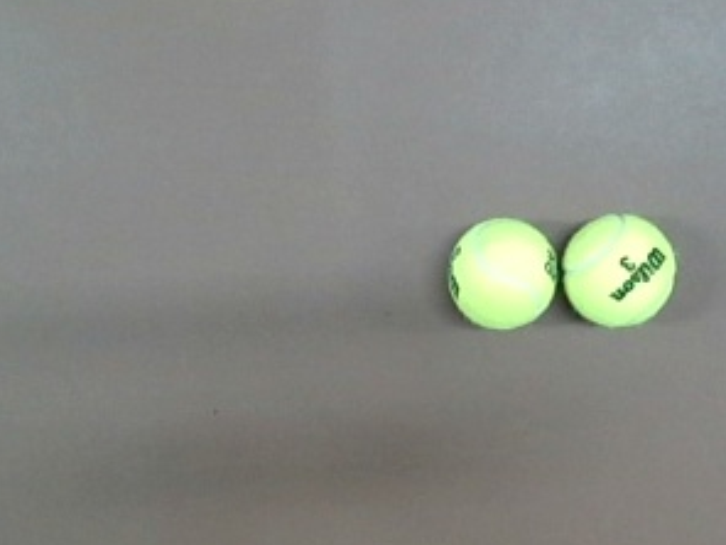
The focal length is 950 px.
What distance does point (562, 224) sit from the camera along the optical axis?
1.979 feet

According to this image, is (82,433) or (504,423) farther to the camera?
(82,433)

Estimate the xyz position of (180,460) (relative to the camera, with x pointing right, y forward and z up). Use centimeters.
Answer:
(-12.3, 66.7, -12.9)

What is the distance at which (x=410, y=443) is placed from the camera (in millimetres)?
638

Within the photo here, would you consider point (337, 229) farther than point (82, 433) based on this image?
No

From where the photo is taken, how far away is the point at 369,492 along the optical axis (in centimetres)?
64.7

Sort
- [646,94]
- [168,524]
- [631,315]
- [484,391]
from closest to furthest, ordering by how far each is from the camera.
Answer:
[631,315], [646,94], [484,391], [168,524]

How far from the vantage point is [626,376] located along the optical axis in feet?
1.993

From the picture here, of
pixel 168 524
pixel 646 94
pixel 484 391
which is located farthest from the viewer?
pixel 168 524

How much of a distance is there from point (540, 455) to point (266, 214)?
0.241m

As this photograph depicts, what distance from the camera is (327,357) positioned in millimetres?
640

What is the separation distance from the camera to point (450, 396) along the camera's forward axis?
0.629 m

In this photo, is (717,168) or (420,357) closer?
(717,168)

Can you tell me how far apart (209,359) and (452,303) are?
0.551 ft

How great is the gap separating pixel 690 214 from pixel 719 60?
3.83 inches

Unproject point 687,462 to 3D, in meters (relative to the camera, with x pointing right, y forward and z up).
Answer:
(0.217, 0.607, -0.127)

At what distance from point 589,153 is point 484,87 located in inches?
3.10

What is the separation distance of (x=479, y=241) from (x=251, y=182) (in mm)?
162

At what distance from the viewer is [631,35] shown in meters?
0.582

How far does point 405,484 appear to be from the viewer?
0.642m

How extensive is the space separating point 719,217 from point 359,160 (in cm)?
23.4

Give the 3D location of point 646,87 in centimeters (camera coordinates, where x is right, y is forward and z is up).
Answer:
(17.8, 58.4, 11.6)

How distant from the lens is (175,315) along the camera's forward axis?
0.654 metres
